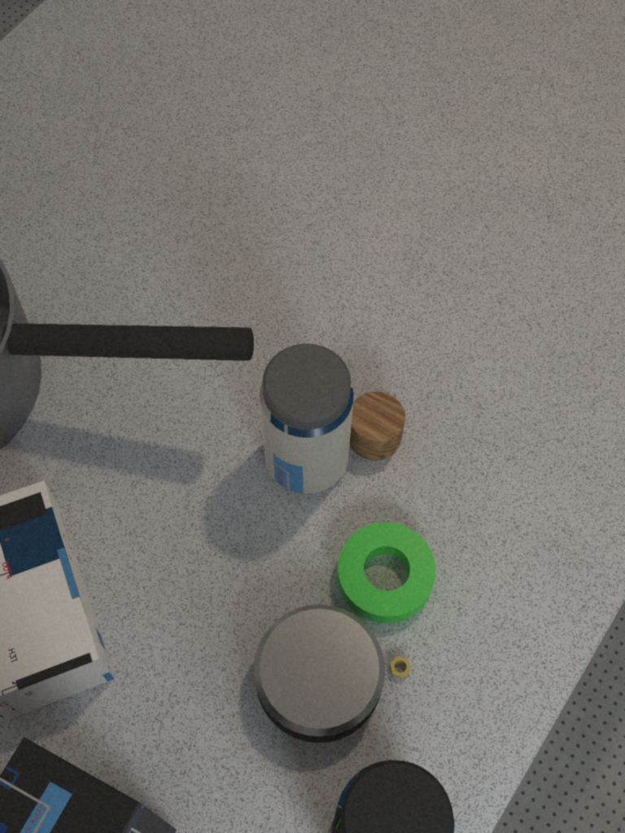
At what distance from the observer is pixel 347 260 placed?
86.3 centimetres

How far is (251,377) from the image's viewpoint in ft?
2.680

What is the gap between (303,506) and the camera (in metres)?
0.771

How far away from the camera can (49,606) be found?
2.219 feet

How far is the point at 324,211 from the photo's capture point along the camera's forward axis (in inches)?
34.81

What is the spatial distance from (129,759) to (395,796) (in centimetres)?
21.2

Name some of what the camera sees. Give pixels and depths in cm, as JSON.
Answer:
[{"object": "cylinder", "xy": [377, 425], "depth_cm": 76.1}, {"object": "jar", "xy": [306, 417], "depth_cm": 66.5}]

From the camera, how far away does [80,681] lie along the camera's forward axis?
0.691 m

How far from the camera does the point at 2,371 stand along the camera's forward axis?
73.0 cm

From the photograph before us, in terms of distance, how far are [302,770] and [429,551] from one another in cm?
16.9

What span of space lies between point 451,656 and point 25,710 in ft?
0.937

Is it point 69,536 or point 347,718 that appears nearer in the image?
point 347,718

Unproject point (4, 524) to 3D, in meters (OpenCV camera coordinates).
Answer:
(-0.202, 0.071, 0.700)

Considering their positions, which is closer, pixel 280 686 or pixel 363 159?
pixel 280 686

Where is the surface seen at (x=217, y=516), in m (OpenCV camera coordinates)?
(-0.068, 0.072, 0.768)

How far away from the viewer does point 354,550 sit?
73.7 cm

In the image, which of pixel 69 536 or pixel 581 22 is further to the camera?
pixel 581 22

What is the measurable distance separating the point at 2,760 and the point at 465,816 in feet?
0.989
